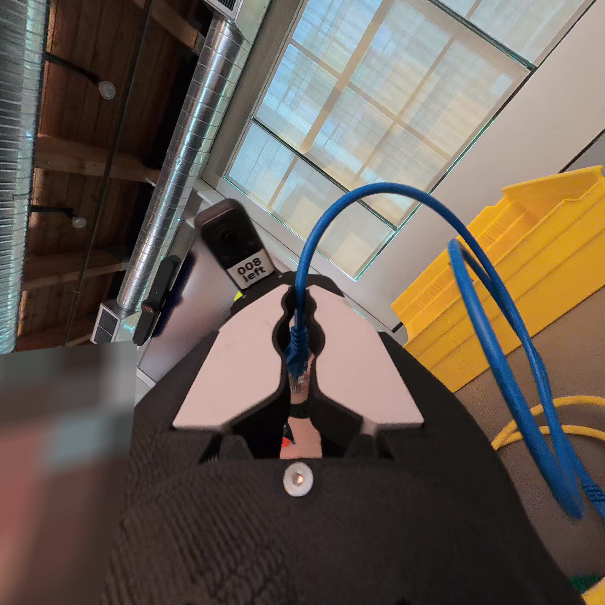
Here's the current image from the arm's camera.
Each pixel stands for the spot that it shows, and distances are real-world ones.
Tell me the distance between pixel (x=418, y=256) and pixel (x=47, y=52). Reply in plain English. The 3D distance between pixel (x=418, y=256) and pixel (x=47, y=52) comes to 132 in.
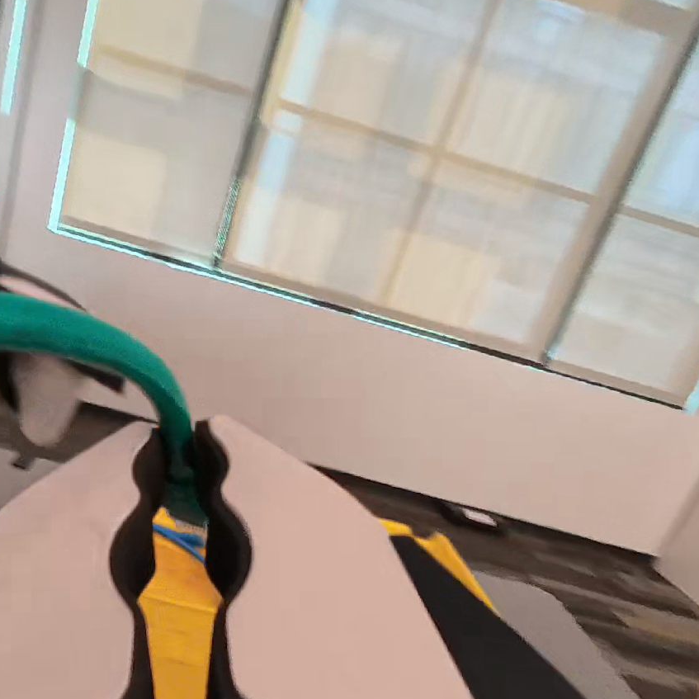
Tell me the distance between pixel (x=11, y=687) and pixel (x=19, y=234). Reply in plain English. The 3D distance between pixel (x=11, y=687) and pixel (x=19, y=234) comes to 118 in.
